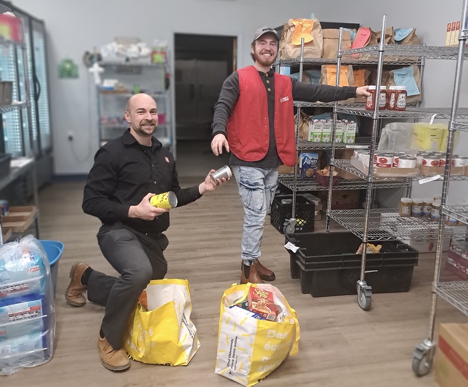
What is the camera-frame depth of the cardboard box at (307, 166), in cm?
405.5
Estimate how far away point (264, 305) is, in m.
2.029
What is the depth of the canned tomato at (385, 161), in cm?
245.5
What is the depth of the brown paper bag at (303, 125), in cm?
390.6
